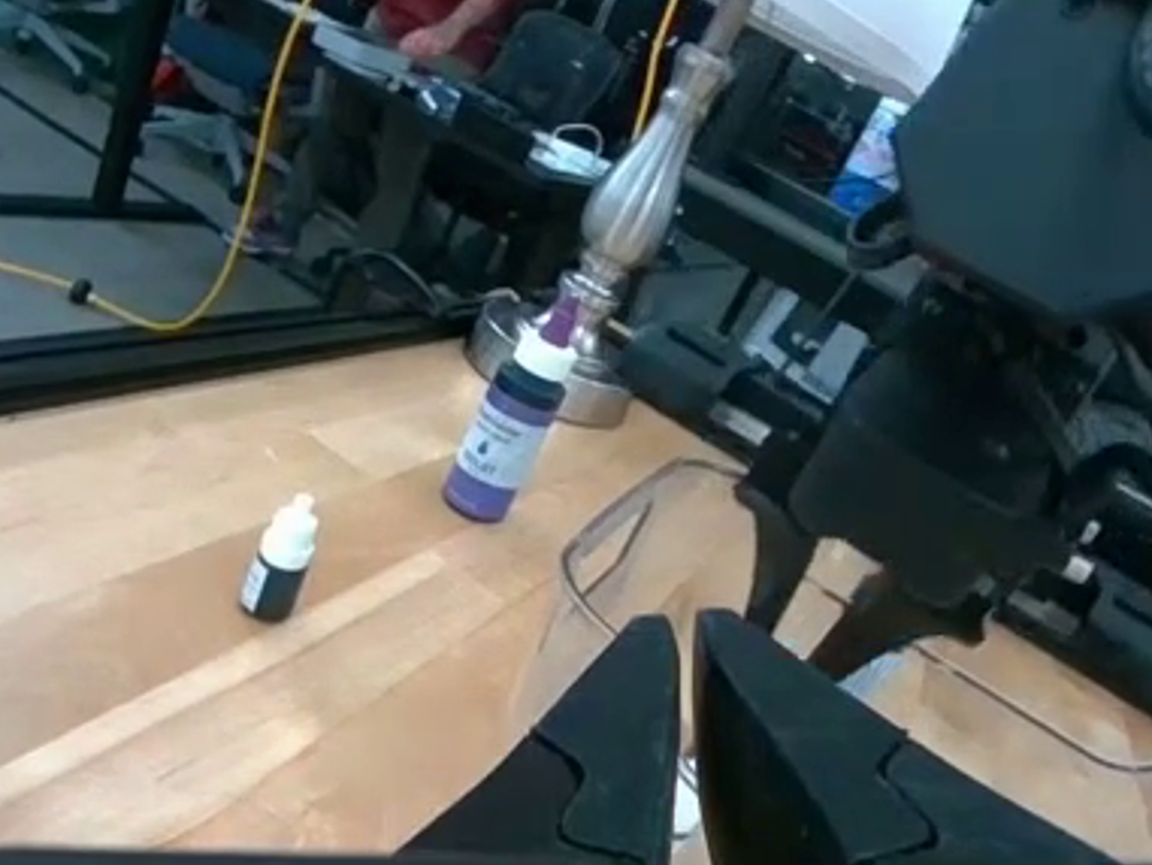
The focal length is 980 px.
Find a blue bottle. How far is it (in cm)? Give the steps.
Pixel: (506, 437)
Opposite edges: (467, 517), (573, 303)
Apparent span = √((573 - 467)² + (517 - 303)²) = 239 px
True span ≈ 11.9 cm
Depth = focal length · true span / apparent span = 980 · 11.9 / 239 = 48.8 cm
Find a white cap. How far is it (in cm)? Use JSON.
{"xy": [291, 533], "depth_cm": 35.0}
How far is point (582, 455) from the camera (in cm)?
63.9
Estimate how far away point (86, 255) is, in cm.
281.1
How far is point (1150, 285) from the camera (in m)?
0.188
